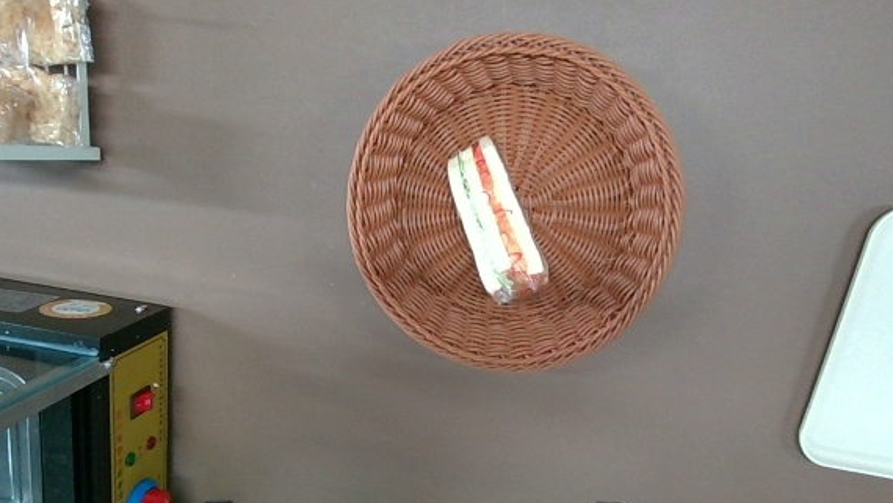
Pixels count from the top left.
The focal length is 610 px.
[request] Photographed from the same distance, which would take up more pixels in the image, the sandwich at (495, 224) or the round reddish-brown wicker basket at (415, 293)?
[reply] The round reddish-brown wicker basket.
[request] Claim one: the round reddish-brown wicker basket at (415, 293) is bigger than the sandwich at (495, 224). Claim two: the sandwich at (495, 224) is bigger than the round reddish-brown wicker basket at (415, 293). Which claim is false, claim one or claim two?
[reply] Claim two.
